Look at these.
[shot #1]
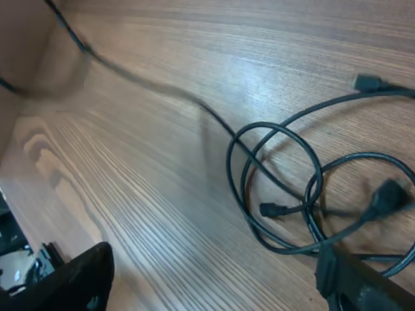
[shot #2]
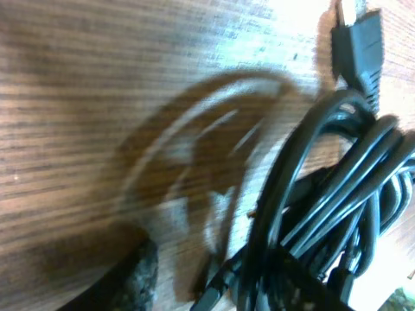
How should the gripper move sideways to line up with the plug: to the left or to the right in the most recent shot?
right

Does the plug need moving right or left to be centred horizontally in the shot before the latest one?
left

